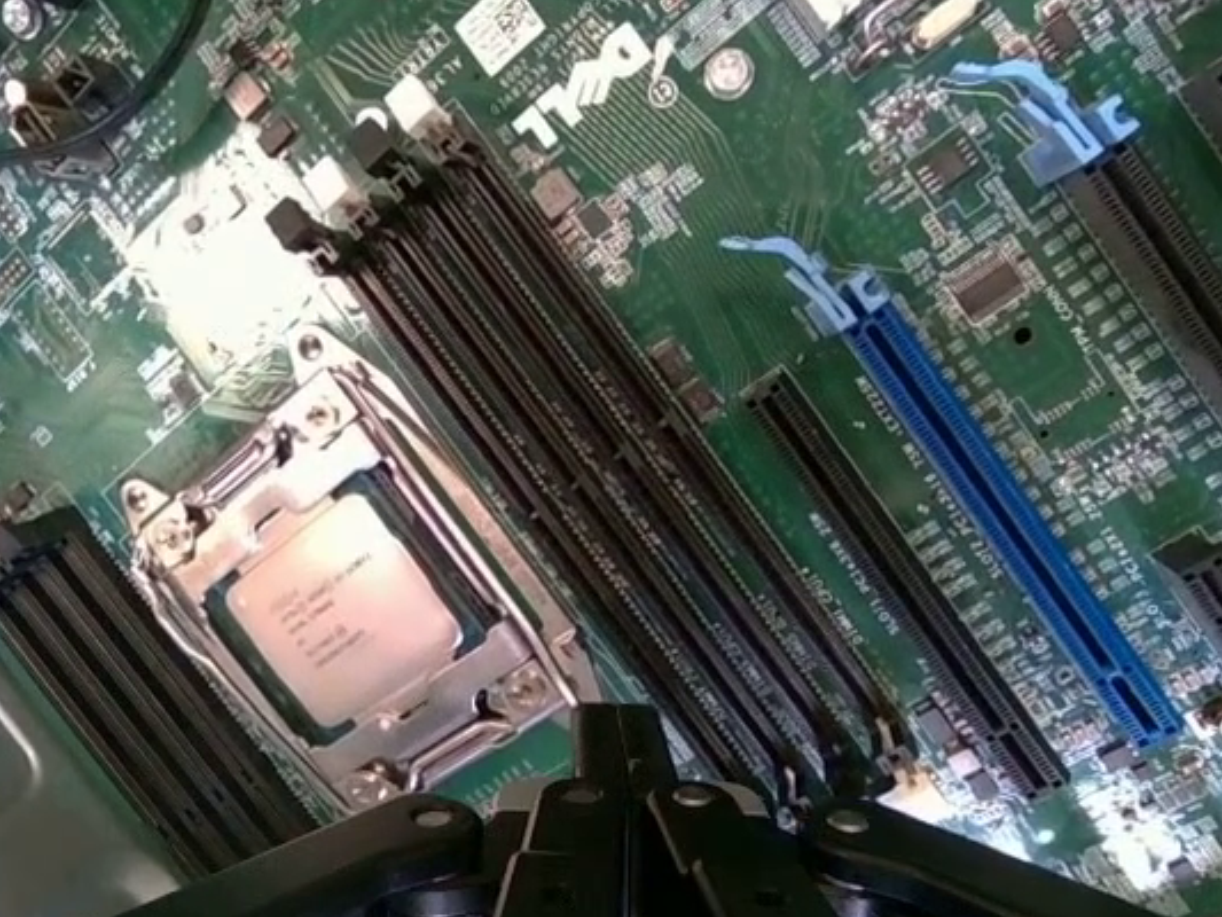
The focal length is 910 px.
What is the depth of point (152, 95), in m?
0.17
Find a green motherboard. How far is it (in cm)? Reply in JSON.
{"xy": [122, 303], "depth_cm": 19.1}
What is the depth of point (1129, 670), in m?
0.15
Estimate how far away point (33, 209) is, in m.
0.19
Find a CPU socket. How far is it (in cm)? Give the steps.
Pixel: (333, 569)
Edges: (238, 448), (469, 761)
Apparent size = √((469 - 238)² + (761 - 448)²) = 389 px
Actual size ≈ 8.1 cm
Distance = focal length × actual size / apparent size = 910 × 8.1 / 389 = 18.9 cm
